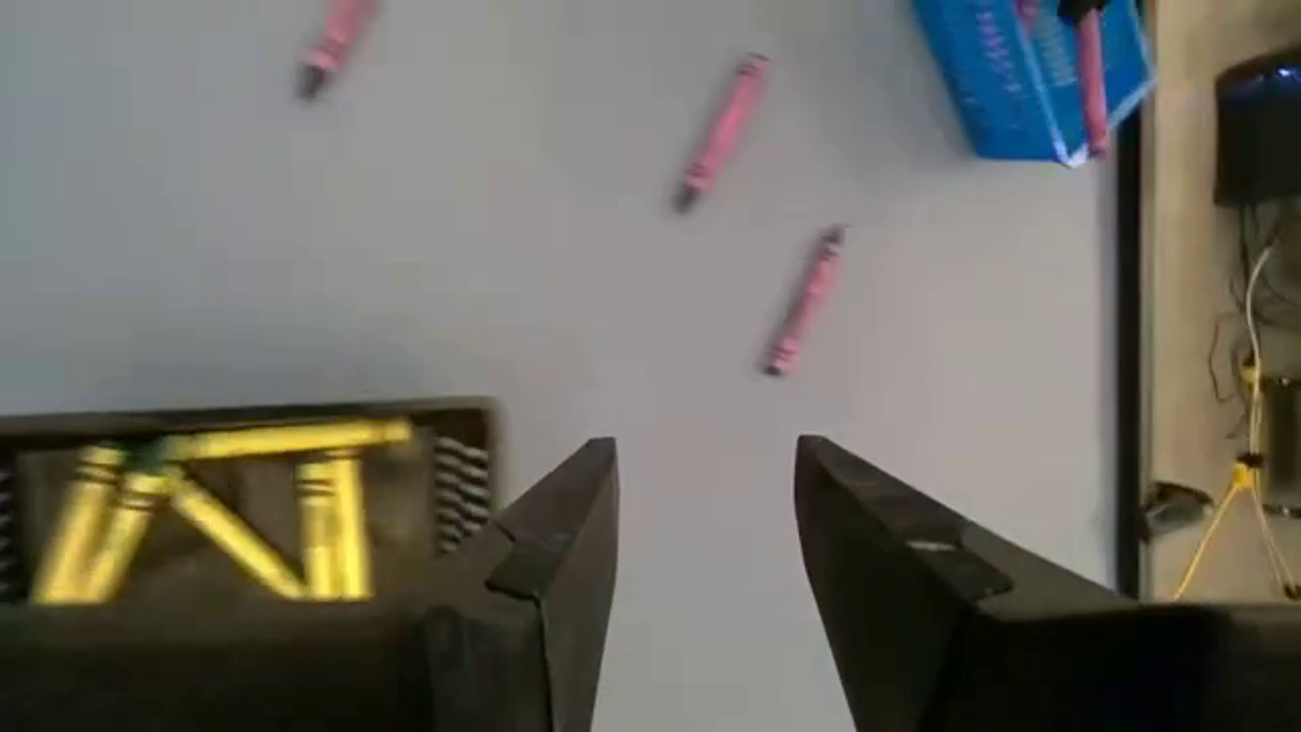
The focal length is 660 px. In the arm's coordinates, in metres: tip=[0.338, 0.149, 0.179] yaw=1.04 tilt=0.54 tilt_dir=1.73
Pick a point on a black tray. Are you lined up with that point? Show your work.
Black tray: at (464, 464)
Spot straight below the gripper: (491, 397)
Gap right in the picture: about -0.016 m
Gap up in the picture: about -0.021 m
Picture right, in the arm's axes = (cos(yaw), sin(yaw)) = (cos(1.04), sin(1.04)) = (0.506, 0.862)
Picture up, in the arm's axes = (-sin(yaw), cos(yaw)) = (-0.862, 0.506)
Move = gap right * picture right + gap up * picture up = -0.016 * (0.506, 0.862) + (-0.021) * (-0.862, 0.506) = (0.010, -0.024) m
Goal = tip + move = (0.338, 0.149) + (0.010, -0.024) = (0.348, 0.125) m
Length of the move = sqrt(0.010^2 + (-0.024)^2) = 0.026 m
Lined up (within 0.02 m)? 0.026 >= 0.02, so no
